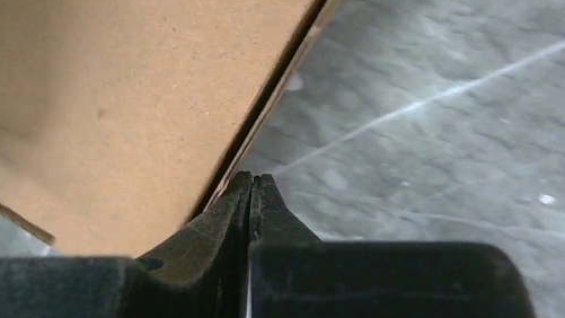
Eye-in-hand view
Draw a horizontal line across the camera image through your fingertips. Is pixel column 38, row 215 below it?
Yes.
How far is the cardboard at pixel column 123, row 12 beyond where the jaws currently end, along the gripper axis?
7 millimeters.
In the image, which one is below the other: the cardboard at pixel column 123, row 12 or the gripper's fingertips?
The gripper's fingertips.
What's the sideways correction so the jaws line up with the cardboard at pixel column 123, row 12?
32 millimeters left.
